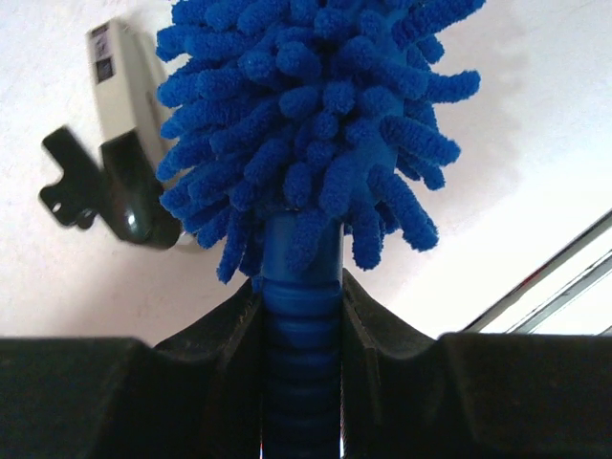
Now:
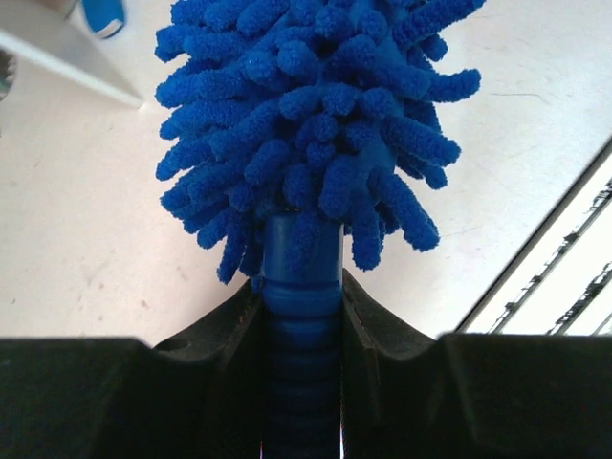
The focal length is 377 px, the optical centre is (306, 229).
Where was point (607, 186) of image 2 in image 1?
hidden
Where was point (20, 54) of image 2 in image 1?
out of view
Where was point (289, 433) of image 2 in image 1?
moved
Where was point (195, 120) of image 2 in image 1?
moved
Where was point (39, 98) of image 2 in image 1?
out of view
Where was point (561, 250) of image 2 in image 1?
hidden
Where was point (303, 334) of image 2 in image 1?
moved
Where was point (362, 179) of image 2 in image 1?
moved
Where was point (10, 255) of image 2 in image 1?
out of view
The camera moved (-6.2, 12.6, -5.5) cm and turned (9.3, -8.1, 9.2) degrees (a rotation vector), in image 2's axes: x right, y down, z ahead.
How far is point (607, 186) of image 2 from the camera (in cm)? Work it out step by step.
Match in image 1: hidden, so can't triangulate
Depth ~ 24.6 cm
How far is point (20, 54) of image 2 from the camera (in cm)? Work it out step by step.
Match in image 1: out of view, so can't triangulate
Depth ~ 28.8 cm
